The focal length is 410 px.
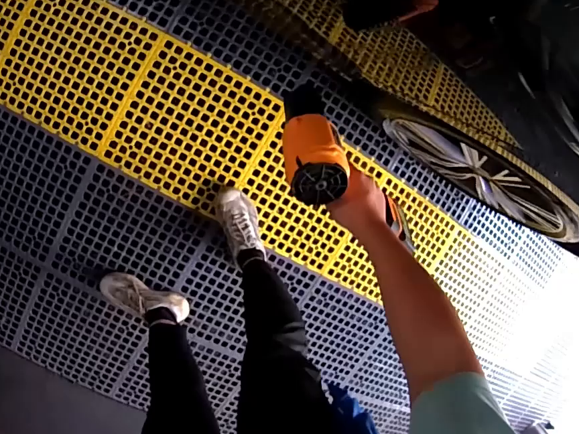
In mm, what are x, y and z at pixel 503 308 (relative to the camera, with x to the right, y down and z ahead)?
(1095, 470, 1840)

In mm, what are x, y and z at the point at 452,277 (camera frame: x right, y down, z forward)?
(688, 258, 1621)

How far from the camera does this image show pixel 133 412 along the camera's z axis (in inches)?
53.57

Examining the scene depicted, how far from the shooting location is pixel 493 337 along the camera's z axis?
190.1cm

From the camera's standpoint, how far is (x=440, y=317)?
422 millimetres

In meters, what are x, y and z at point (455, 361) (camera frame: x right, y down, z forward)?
(0.176, 0.149, 0.383)

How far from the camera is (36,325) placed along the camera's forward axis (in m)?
1.19

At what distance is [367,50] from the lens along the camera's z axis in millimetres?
714

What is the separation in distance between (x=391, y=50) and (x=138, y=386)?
53.85 inches

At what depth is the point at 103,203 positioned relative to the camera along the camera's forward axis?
1.12m

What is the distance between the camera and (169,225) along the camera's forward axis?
1.20 meters

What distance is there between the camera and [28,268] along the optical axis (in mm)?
1119

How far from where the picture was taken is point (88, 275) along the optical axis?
1.18 metres

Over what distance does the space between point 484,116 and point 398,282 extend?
0.34 metres

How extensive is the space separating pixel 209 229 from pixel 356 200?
70.8 centimetres

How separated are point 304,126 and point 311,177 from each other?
0.09 m
